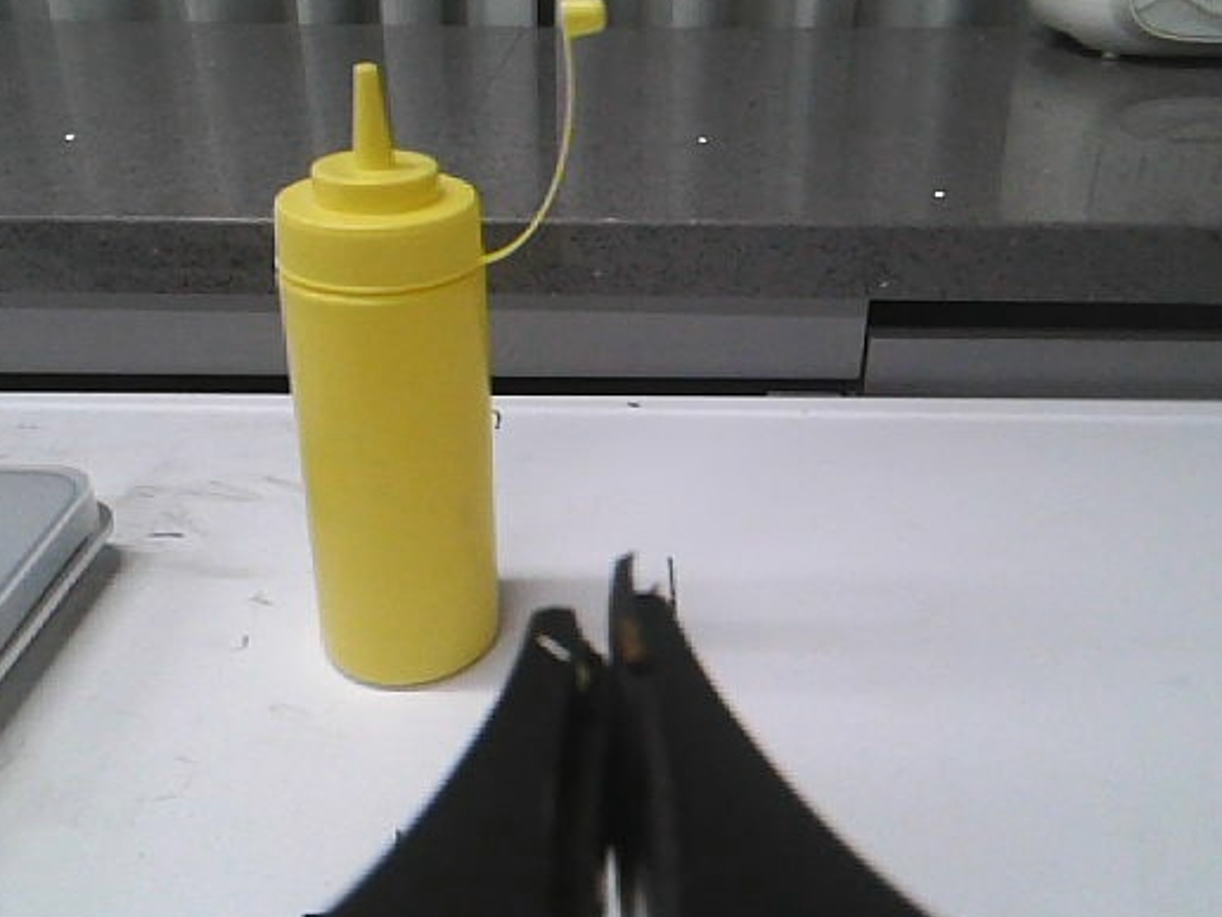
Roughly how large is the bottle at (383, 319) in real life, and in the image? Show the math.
Actual span ≈ 20.0 cm
Edges: (367, 64), (408, 684)
Apparent span = √((408 − 367)² + (684 − 64)²) = 621 px
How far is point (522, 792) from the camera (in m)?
0.079
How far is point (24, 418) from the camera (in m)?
0.579
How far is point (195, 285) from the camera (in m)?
0.574
